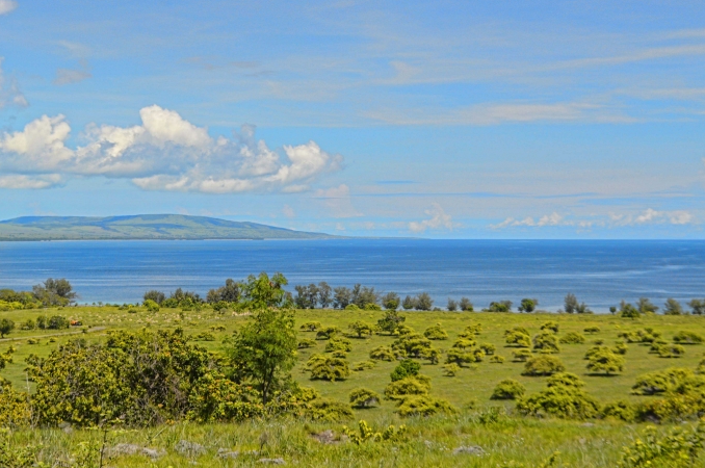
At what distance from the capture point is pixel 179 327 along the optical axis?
61.2 feet

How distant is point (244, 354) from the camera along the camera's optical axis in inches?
1046

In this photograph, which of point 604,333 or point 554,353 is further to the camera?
point 604,333

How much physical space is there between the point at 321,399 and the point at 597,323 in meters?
57.7

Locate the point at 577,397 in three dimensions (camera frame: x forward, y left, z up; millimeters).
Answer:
(30151, -11498, -8385)

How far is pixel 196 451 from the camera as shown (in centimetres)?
833

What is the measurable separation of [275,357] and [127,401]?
12.0m

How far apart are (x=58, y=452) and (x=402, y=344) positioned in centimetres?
5470

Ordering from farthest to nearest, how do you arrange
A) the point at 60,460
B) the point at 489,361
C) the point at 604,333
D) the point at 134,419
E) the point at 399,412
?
1. the point at 604,333
2. the point at 489,361
3. the point at 399,412
4. the point at 134,419
5. the point at 60,460

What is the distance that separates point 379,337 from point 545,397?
44910 mm

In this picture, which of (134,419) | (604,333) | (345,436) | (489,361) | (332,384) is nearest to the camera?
(345,436)

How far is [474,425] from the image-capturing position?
35.7 ft

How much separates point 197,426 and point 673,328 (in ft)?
245

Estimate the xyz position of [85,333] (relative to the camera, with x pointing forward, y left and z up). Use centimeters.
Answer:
(7195, 3283, -1227)

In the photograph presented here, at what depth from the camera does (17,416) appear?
1274 centimetres

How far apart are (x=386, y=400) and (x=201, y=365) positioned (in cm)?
2350

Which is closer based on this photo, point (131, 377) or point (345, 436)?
point (345, 436)

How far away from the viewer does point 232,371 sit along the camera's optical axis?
2627 centimetres

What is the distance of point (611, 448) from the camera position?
27.4 ft

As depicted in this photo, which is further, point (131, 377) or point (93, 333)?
point (93, 333)

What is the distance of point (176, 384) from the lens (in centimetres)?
1646

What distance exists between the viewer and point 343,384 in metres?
45.7

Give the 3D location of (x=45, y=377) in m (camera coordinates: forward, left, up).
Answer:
(17.50, 9.21, -4.30)
